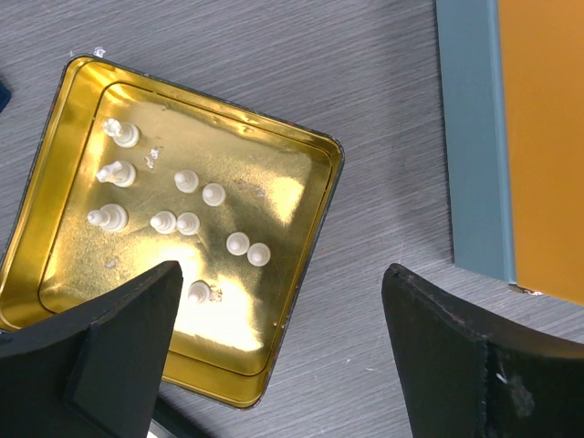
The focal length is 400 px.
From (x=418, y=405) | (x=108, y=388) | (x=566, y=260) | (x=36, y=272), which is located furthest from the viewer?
(x=36, y=272)

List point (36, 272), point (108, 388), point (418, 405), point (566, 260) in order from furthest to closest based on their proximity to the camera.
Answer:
1. point (36, 272)
2. point (566, 260)
3. point (418, 405)
4. point (108, 388)

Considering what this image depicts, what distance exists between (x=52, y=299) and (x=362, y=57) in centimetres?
27.8

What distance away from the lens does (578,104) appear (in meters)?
0.155

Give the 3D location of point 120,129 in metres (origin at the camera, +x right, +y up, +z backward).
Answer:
(-0.110, 0.058, -0.252)

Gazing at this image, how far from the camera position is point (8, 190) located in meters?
0.275

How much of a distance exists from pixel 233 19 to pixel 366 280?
0.682 ft

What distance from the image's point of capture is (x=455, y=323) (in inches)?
3.42

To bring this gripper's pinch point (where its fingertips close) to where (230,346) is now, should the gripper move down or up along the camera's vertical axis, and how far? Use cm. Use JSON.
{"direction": "down", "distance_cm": 7.0}

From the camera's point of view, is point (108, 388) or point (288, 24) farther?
point (288, 24)

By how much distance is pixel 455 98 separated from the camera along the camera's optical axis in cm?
26.0

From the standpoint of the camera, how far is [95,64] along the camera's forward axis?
228 mm

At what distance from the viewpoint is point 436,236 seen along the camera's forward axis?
284 mm

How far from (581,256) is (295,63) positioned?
20.9 cm

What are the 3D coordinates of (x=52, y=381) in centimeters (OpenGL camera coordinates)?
(-4.2, -2.9, -6.8)

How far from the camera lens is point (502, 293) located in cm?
28.6

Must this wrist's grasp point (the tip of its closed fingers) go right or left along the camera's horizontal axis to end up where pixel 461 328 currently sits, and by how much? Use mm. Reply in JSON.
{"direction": "right", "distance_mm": 41}

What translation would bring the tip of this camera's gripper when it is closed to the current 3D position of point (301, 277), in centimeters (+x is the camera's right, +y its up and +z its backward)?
(1.1, -1.5, -8.6)

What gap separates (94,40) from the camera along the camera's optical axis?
0.906 feet

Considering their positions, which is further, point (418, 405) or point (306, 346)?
point (306, 346)

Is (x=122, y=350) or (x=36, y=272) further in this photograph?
(x=36, y=272)

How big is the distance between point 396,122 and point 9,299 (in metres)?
0.280

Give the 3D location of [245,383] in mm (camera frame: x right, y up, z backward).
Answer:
(-31, -110, -261)

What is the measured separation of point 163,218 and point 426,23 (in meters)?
0.230

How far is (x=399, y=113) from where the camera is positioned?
0.283 m

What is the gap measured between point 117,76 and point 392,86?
0.187 m

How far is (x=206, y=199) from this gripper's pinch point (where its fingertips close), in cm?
13.9
